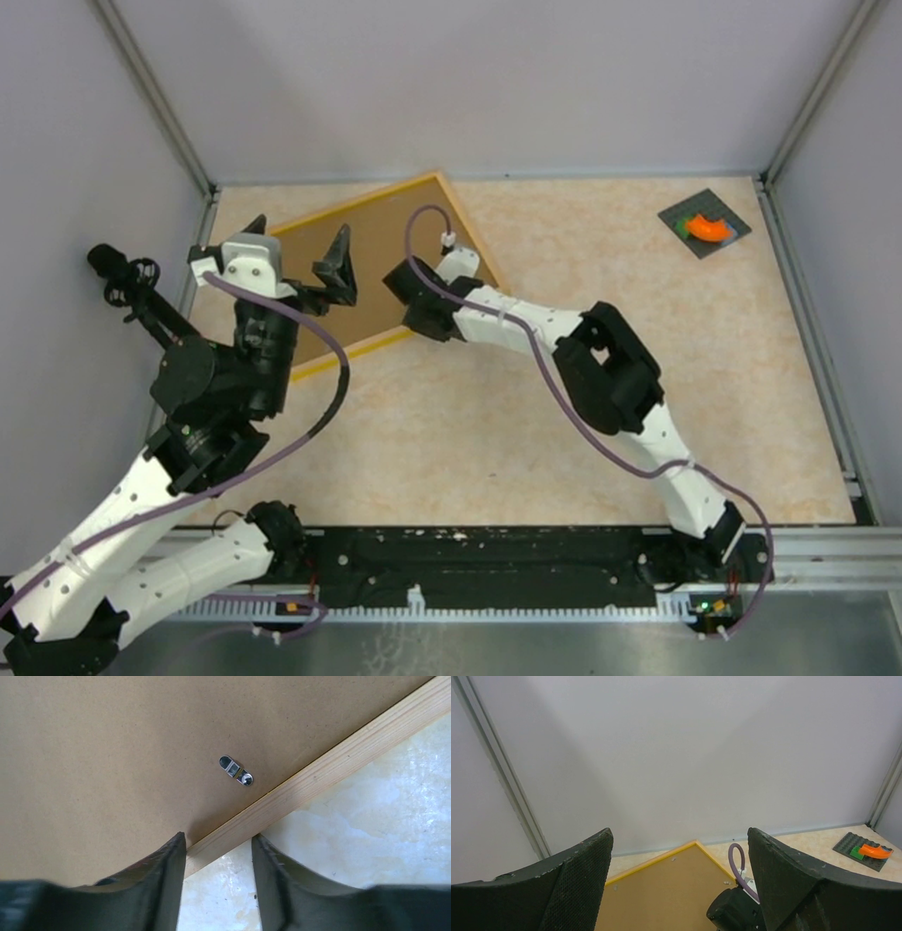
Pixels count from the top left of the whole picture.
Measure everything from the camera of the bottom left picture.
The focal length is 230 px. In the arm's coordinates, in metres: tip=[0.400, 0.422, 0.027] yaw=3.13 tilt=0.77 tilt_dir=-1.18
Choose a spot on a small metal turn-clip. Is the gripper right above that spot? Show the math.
Small metal turn-clip: pixel (236, 771)
Going straight down, the gripper lands at: (219, 836)
Error right in the image ≈ 0.011 m
Error up in the image ≈ 0.042 m
Image right, in the arm's axes = (cos(yaw), sin(yaw)) = (cos(3.13), sin(3.13)) = (-1.000, 0.012)
Image up, in the arm's axes = (-sin(yaw), cos(yaw)) = (-0.012, -1.000)
Move = error right × image right + error up × image up = 0.011 × (-1.000, 0.012) + 0.042 × (-0.012, -1.000) = (-0.012, -0.042) m
Target = tip + move = (0.400, 0.422) + (-0.012, -0.042) = (0.388, 0.380) m
Length of the move = √((-0.012)² + (-0.042)²) = 0.044 m
Lined up (within 0.02 m)? 0.044 ≥ 0.02, so no
